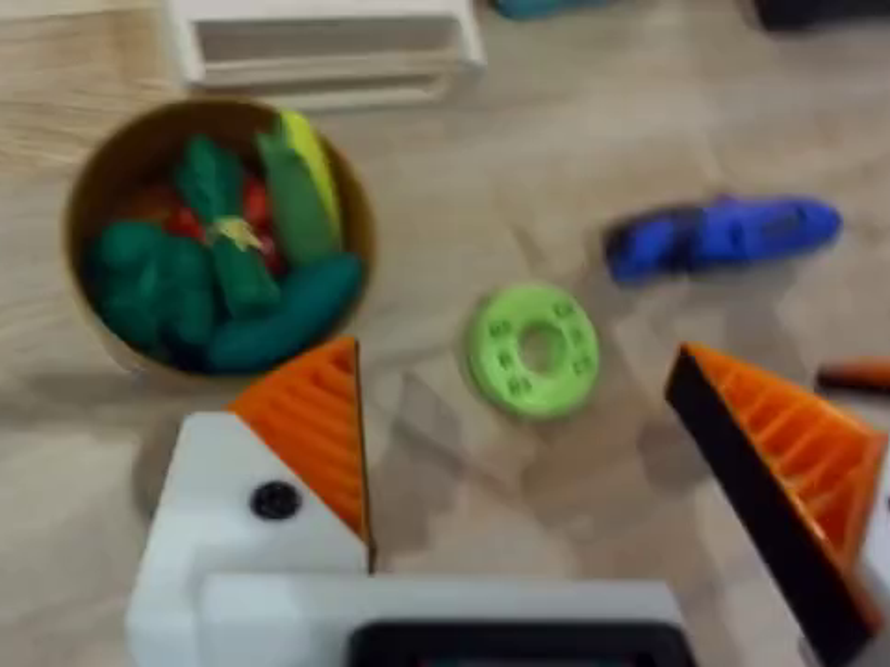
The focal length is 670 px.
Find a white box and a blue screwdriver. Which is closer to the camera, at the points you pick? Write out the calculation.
White box: at (323, 45), depth ≈ 39.9 cm
Blue screwdriver: at (725, 236), depth ≈ 47.6 cm
Depths: 39.9 < 47.6
Answer: white box
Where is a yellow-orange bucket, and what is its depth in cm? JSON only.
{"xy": [102, 171], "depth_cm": 29.7}
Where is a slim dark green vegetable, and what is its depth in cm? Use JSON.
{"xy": [280, 319], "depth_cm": 31.4}
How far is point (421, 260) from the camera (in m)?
0.439
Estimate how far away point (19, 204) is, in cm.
36.7
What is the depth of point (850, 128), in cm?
60.0
